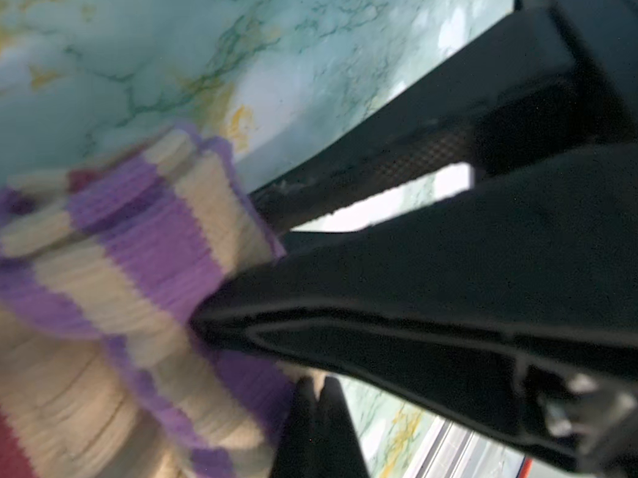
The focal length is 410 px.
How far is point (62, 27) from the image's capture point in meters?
0.075

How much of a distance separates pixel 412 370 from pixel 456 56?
0.056 metres

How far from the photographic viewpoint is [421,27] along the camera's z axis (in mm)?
146

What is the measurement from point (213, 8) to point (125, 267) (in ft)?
0.212

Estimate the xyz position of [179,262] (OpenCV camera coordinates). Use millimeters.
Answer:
(-22, 3, 67)

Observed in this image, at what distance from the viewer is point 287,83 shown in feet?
0.373

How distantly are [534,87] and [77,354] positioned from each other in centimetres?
9.4

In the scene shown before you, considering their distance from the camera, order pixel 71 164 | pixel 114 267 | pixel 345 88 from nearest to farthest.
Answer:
pixel 114 267
pixel 71 164
pixel 345 88

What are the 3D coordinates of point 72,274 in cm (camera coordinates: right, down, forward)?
(-3.6, 0.4, 6.1)

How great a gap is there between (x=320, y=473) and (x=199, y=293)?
0.110 feet

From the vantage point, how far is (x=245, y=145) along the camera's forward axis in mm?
110

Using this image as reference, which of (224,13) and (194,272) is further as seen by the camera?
(224,13)

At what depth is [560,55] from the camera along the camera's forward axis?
0.189 ft

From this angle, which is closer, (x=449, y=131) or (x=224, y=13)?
(x=449, y=131)

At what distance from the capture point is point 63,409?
87mm

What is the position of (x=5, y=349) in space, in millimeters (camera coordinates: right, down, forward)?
(-57, 18, 78)

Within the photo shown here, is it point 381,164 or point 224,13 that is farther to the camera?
point 224,13

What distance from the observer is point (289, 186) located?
80 millimetres

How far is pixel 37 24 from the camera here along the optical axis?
72 millimetres

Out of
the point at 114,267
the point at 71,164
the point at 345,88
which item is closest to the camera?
the point at 114,267

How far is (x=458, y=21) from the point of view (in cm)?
16.1

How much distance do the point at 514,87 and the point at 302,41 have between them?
0.234 ft
